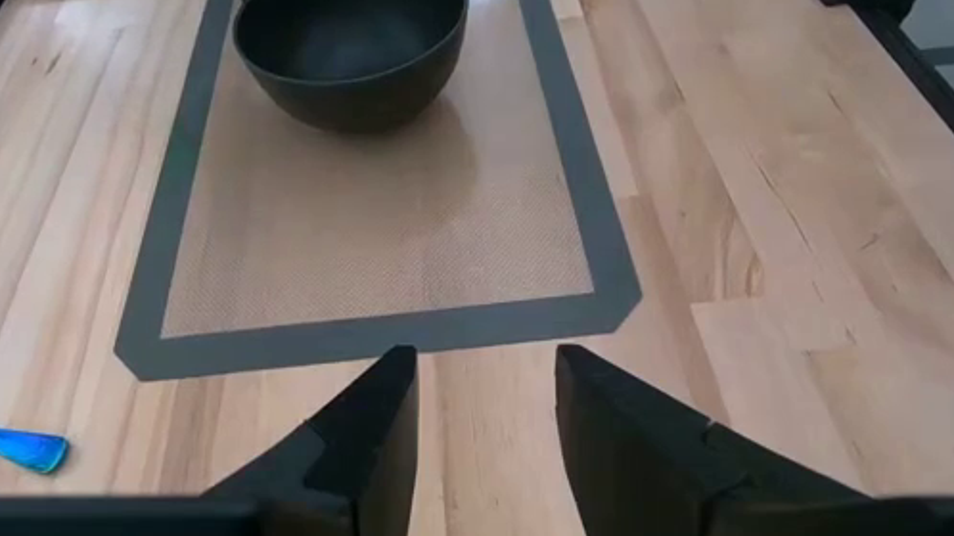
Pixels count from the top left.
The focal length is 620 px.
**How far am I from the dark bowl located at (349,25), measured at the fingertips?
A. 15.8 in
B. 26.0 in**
A

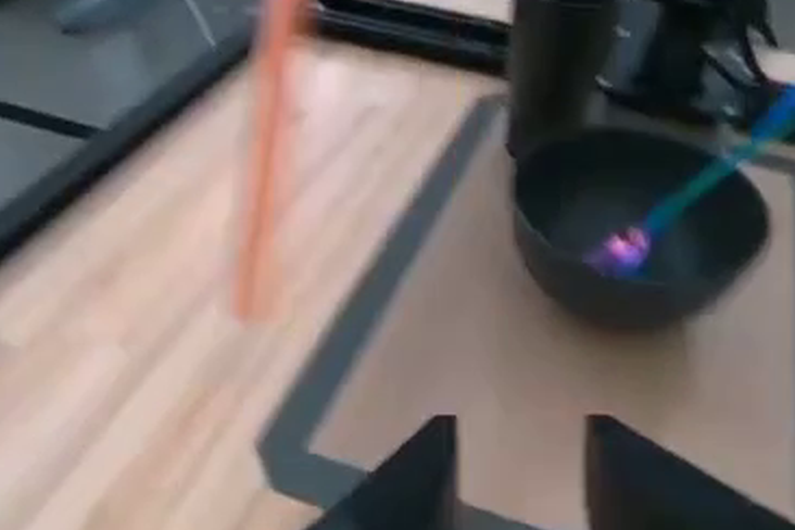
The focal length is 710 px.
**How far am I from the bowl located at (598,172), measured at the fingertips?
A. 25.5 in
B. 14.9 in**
B

